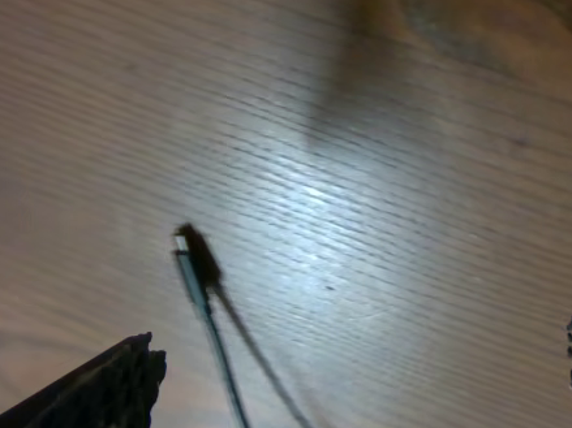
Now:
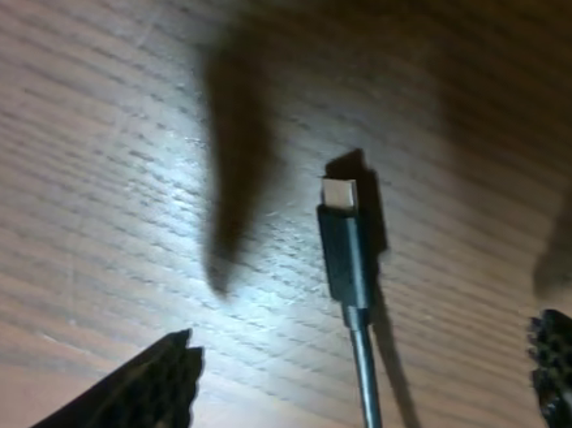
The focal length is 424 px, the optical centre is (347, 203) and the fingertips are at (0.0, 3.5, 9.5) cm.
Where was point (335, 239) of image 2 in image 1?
[181, 269]
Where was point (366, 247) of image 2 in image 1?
[201, 275]
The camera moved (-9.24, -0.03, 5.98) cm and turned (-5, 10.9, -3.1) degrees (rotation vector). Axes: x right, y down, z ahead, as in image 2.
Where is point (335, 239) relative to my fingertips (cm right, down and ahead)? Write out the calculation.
In image 1: (181, 269)
Lens distortion: small
Corrected for the turn = (181, 269) rotated by (5, -10.9, 3.1) degrees = (79, 224)
Shift in x = 79 − 335 = -256 px
Pixels from centre = 79 − 347 = -268 px
Depth = (focal length × move right − pixels from centre × move ahead) / shift = (424 × (-9.24) − (-268) × 5.98) / (-256) = (-3917.76 − (-1602.64)) / (-256) = -2315.12 / (-256) = 9.0 cm
Right of the camera = (x − centre x) × depth / focal length = (335 − 347) × 9.0 / 424 = -0.3 cm
Down from the camera = (y − centre y) × depth / focal length = (239 − 203) × 9.0 / 424 = 0.8 cm
Offset = (right, down, depth) − fingertips = (-0.3, 0.8, 9.0) − (0.0, 3.5, 9.5) = (-0.3, -2.7, -0.5) cm
If I closed now, would that point be between the fingertips? no
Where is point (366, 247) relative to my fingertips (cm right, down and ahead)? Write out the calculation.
In image 1: (201, 275)
Lens distortion: small
Corrected for the turn = (201, 275) rotated by (5, -10.9, 3.1) degrees = (102, 231)
Shift in x = 102 − 366 = -264 px
Pixels from centre = 102 − 347 = -245 px
Depth = (focal length × move right − pixels from centre × move ahead) / shift = (424 × (-9.24) − (-245) × 5.98) / (-264) = (-3917.76 − (-1465.1)) / (-264) = -2452.66 / (-264) = 9.3 cm
Right of the camera = (x − centre x) × depth / focal length = (366 − 347) × 9.3 / 424 = 0.4 cm
Down from the camera = (y − centre y) × depth / focal length = (247 − 203) × 9.3 / 424 = 1.0 cm
Offset = (right, down, depth) − fingertips = (0.4, 1.0, 9.3) − (0.0, 3.5, 9.5) = (0.4, -2.5, -0.2) cm
If I closed now, would that point be between the fingertips? no
